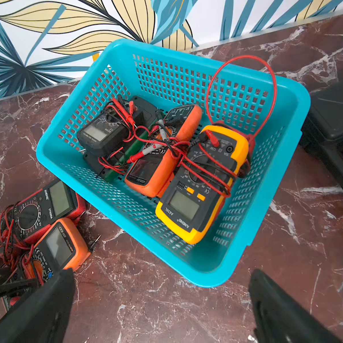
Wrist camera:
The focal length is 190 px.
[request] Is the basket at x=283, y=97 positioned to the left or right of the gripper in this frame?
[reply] Right.
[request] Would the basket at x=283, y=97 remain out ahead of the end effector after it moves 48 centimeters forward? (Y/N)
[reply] N.
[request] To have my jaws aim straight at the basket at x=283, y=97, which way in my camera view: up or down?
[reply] Up.
